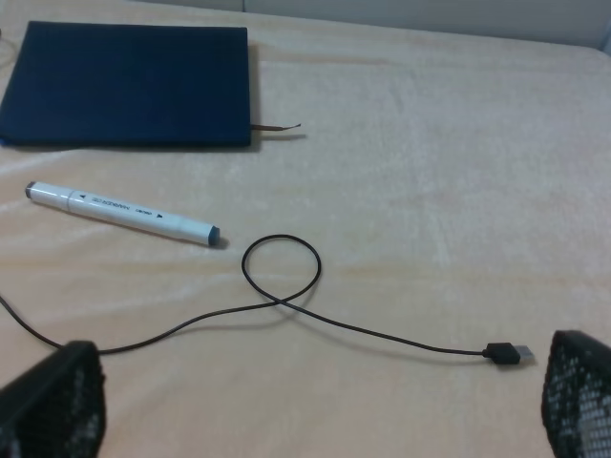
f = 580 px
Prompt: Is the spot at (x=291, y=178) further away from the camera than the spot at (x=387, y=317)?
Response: yep

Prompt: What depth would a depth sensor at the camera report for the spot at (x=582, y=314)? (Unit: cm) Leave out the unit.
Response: 42.8

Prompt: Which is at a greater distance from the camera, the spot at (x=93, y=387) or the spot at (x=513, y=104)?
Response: spot at (x=513, y=104)

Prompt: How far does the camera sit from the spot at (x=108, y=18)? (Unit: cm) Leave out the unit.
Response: 62.1

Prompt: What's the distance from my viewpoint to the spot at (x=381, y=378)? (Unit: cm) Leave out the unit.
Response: 38.3

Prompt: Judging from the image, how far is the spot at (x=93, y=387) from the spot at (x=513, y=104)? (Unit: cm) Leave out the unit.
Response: 55.7

